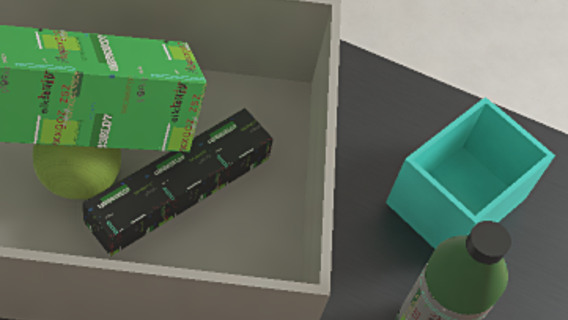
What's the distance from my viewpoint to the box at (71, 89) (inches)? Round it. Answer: 30 in.
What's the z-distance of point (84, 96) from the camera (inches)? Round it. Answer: 31 in.
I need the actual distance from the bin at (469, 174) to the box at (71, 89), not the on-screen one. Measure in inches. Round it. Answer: 16 in.
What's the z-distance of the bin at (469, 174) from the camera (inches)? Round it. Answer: 38 in.
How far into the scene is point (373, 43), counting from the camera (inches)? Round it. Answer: 76 in.
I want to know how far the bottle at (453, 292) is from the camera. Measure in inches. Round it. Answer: 29 in.
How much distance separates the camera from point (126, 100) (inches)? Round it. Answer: 31 in.
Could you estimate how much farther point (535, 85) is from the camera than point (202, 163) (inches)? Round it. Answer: 41 in.
